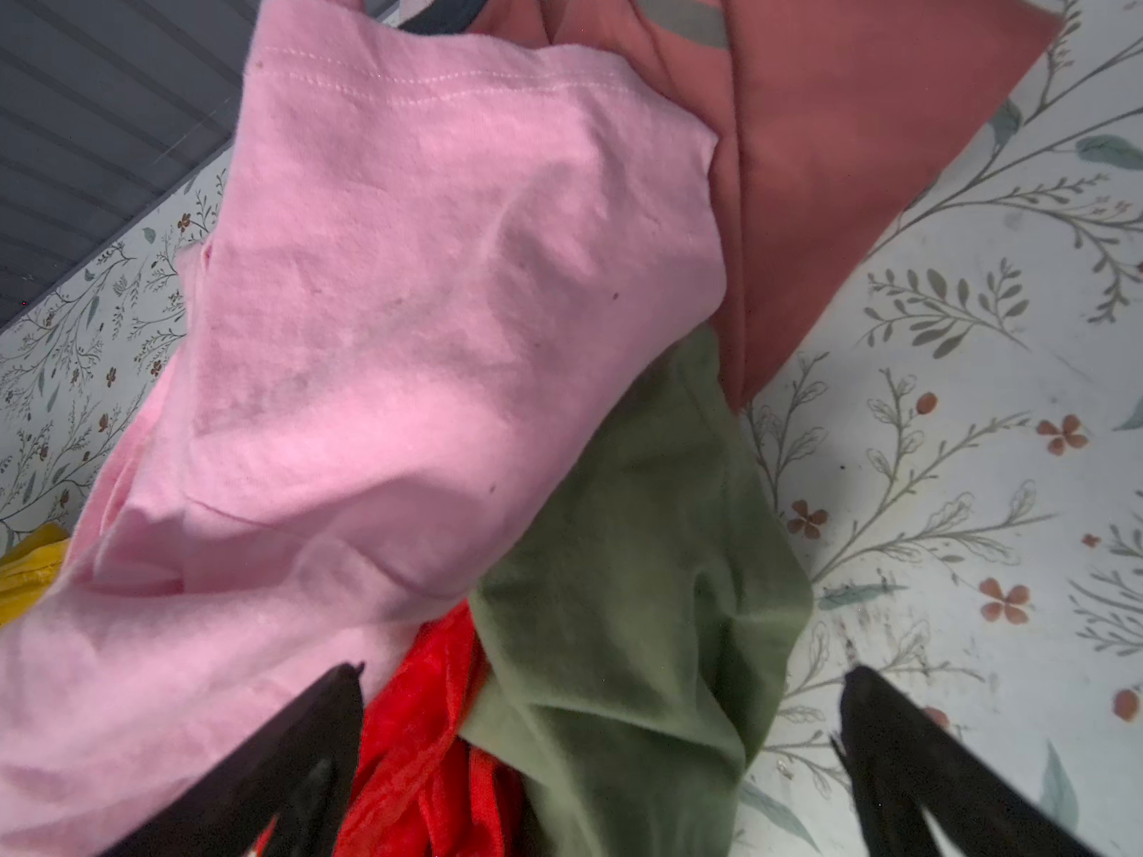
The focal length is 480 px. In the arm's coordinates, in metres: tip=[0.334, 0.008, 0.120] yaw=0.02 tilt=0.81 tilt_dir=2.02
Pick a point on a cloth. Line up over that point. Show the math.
Cloth: pixel (639, 614)
Going straight down, the gripper lands at: (652, 655)
Gap right in the picture ≈ -0.004 m
Gap up in the picture ≈ 0.009 m
Picture right, in the arm's axes = (cos(yaw), sin(yaw)) = (cos(0.02), sin(0.02)) = (1.000, 0.020)
Picture up, in the arm's axes = (-sin(yaw), cos(yaw)) = (-0.020, 1.000)
Move = gap right × picture right + gap up × picture up = -0.004 × (1.000, 0.020) + 0.009 × (-0.020, 1.000) = (-0.004, 0.009) m
Goal = tip + move = (0.334, 0.008) + (-0.004, 0.009) = (0.330, 0.017) m
Length of the move = √((-0.004)² + 0.009²) = 0.010 m
Lined up before moving (within 0.02 m)? 0.010 < 0.02, so yes
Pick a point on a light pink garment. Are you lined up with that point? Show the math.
Light pink garment: pixel (458, 257)
Going straight down, the gripper lands at: (652, 655)
Gap right in the picture ≈ -0.043 m
Gap up in the picture ≈ 0.101 m
Picture right, in the arm's axes = (cos(yaw), sin(yaw)) = (cos(0.02), sin(0.02)) = (1.000, 0.020)
Picture up, in the arm's axes = (-sin(yaw), cos(yaw)) = (-0.020, 1.000)
Move = gap right × picture right + gap up × picture up = -0.043 × (1.000, 0.020) + 0.101 × (-0.020, 1.000) = (-0.045, 0.100) m
Goal = tip + move = (0.334, 0.008) + (-0.045, 0.100) = (0.289, 0.108) m
Length of the move = √((-0.045)² + 0.100²) = 0.110 m
Lined up (within 0.02 m)? 0.110 ≥ 0.02, so no
